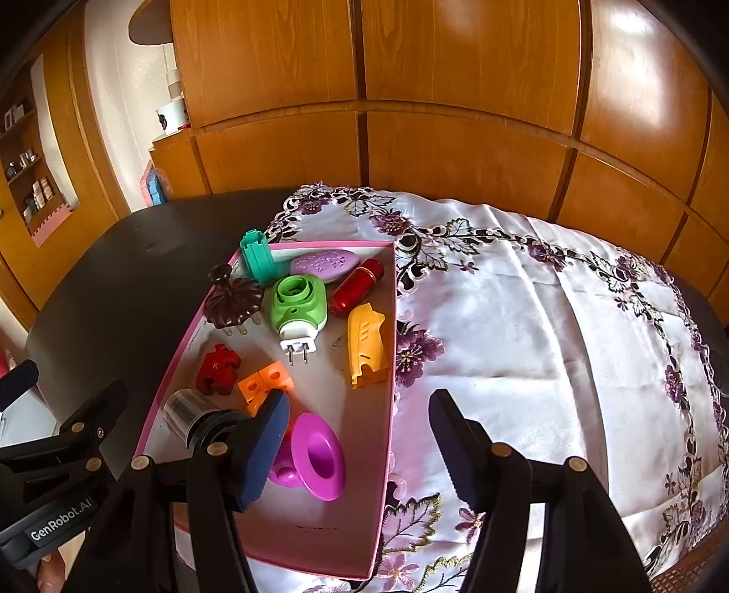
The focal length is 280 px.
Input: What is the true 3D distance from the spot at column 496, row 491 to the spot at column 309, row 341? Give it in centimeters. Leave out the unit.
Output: 18.5
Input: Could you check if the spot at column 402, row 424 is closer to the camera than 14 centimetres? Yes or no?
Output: no
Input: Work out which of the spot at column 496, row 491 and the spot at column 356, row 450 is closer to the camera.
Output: spot at column 496, row 491
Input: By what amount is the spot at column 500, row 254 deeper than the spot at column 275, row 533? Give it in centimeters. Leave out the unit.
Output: 18.2
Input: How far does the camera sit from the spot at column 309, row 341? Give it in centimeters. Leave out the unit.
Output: 22.2
